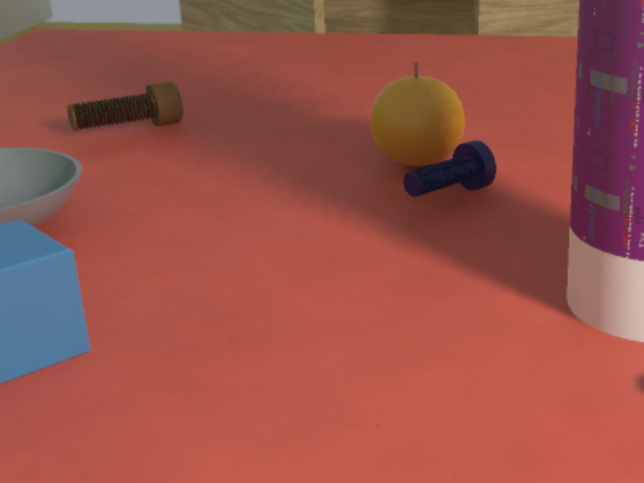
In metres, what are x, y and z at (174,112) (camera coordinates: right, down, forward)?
(-0.108, -0.095, 0.804)

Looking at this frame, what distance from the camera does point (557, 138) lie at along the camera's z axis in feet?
2.44

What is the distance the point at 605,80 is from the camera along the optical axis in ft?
1.42

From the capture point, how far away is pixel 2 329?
0.46m

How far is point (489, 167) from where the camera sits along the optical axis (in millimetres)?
639

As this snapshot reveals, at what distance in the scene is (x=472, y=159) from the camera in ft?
2.11

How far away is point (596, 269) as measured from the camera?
46.6 centimetres

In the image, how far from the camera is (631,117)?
1.401ft

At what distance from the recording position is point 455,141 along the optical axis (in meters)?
0.68

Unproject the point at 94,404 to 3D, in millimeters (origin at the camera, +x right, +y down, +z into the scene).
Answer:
(-92, 67, 446)

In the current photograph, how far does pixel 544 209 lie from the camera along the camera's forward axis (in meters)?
0.62
